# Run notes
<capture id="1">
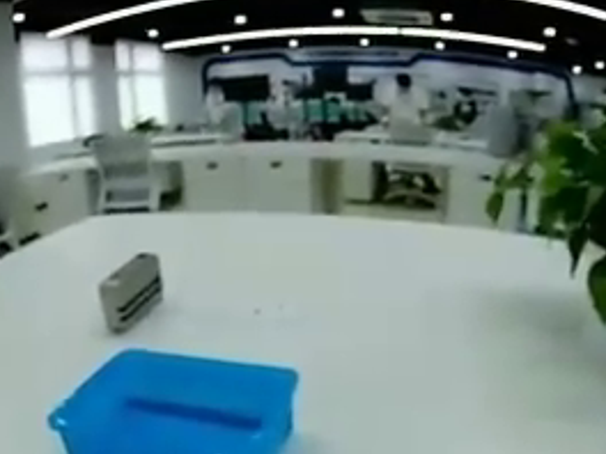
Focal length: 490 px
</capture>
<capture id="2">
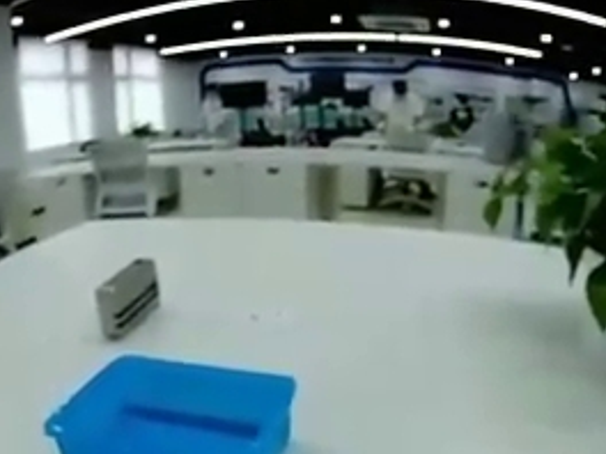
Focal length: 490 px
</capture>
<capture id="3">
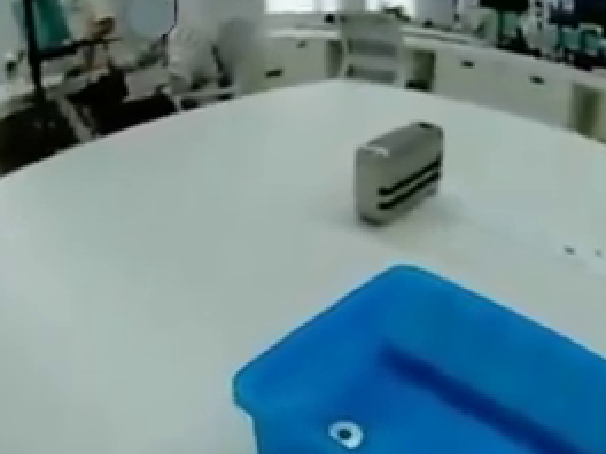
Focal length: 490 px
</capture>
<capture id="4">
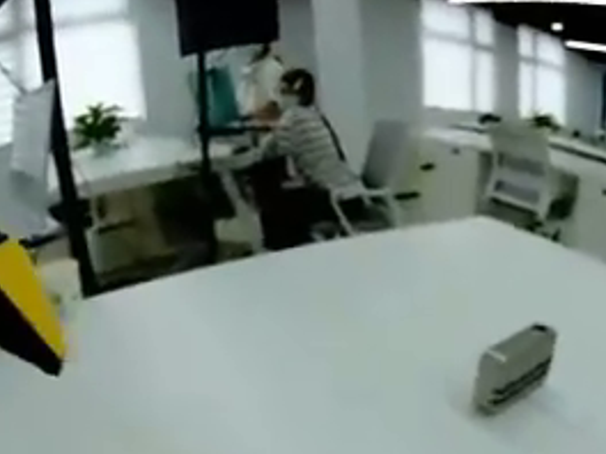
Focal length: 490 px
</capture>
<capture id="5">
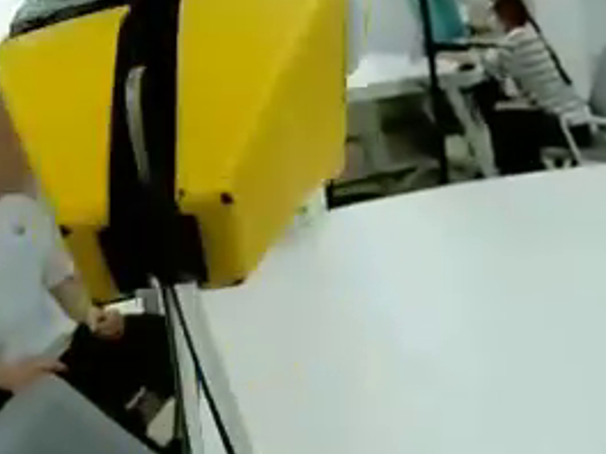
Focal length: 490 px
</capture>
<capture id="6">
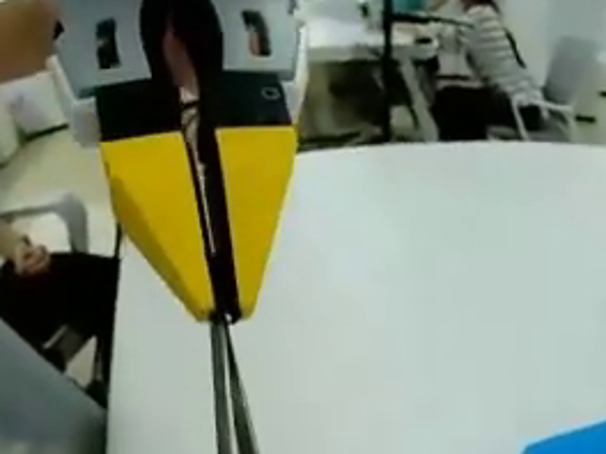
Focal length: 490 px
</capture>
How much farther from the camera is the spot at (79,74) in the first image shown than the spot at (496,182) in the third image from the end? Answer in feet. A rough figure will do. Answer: 8
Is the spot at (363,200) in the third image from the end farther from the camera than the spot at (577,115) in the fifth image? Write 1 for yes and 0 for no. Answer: 1
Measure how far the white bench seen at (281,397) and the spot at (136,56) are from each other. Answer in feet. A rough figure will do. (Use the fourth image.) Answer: 14
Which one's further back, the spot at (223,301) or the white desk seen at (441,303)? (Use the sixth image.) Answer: white desk seen at (441,303)
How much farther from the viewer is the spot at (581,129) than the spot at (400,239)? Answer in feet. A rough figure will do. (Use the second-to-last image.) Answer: 5
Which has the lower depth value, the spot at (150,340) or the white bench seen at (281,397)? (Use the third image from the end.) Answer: white bench seen at (281,397)
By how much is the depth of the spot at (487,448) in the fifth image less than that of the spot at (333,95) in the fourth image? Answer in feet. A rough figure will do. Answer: 13
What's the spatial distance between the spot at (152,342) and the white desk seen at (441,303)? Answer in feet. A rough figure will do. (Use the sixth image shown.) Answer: 1
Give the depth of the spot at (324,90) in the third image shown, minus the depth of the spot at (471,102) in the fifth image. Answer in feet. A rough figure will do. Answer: -4
